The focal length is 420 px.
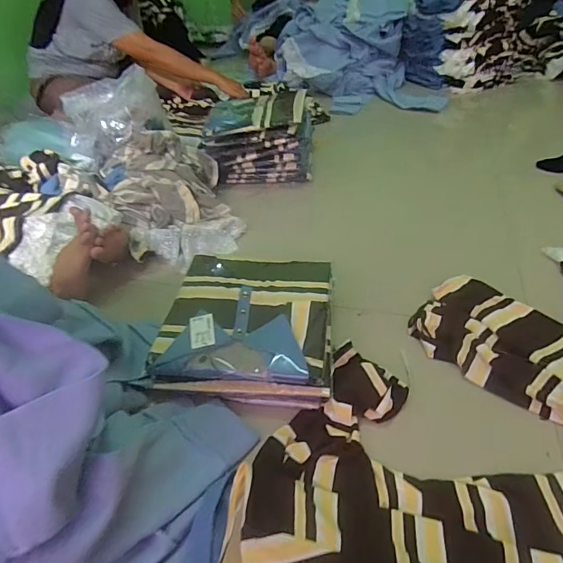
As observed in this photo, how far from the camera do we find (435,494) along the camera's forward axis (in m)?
0.528

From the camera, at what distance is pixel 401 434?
597 millimetres

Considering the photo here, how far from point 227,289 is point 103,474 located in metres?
0.352

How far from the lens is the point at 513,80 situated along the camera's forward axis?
1.607 m

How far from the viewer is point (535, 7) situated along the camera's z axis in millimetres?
1807

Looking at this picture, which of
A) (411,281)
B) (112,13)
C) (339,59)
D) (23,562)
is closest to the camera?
(23,562)

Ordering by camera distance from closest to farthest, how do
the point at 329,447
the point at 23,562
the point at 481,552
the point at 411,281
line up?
the point at 23,562 → the point at 481,552 → the point at 329,447 → the point at 411,281

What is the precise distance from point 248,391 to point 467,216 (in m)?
0.704

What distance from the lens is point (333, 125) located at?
4.902 ft

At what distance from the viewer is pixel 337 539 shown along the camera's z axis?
0.474 metres

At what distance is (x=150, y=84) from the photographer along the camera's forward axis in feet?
4.057

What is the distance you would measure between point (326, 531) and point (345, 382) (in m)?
0.199

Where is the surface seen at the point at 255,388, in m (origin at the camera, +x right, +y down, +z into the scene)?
(-0.038, 0.157, 0.621)

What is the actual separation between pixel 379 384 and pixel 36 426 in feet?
1.397

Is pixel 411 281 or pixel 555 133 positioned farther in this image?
pixel 555 133

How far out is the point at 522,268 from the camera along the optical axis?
2.733 ft

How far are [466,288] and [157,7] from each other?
1.778 metres

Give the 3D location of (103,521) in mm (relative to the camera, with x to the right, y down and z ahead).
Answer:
(-185, 250, 442)

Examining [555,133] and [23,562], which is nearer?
[23,562]

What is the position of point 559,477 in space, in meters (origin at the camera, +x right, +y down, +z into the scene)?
(0.346, 0.244, 0.527)

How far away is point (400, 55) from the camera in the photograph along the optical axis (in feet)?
5.541

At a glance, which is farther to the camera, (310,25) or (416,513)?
(310,25)

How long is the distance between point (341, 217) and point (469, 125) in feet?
3.303
